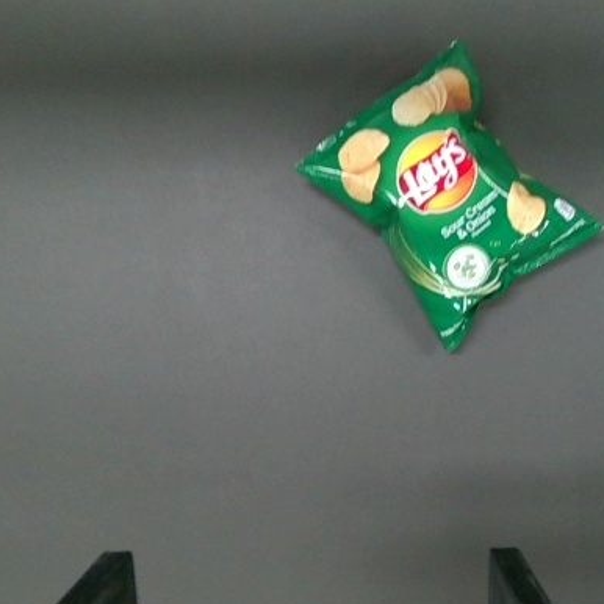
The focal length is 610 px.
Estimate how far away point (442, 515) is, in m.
0.57
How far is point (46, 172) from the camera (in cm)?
56.5
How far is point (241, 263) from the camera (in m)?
0.56
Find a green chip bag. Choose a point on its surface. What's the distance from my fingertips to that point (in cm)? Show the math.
Where the fingertips would meet: at (306, 551), depth ≈ 16.3 cm
Green chip bag: at (449, 191), depth ≈ 47.2 cm
Forward = object depth - fingertip depth = 47.2 - 16.3 = 30.9 cm
Right of the fingertips ≈ 8.8 cm
Down from the fingertips ≈ -18.1 cm
Straight-line distance = √(forward² + right² + down²) = √(30.9² + 8.8² + (-18.1)²) = 36.9 cm
